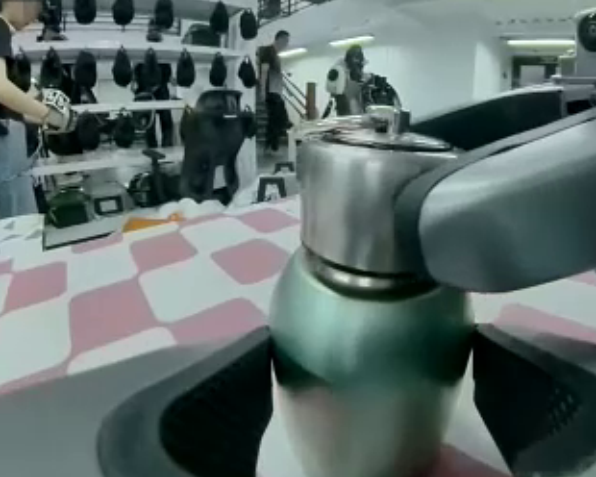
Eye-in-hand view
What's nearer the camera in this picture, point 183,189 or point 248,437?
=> point 248,437
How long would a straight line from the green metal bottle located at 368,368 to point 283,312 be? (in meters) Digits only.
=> 0.034
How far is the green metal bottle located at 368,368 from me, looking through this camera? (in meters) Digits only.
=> 0.086
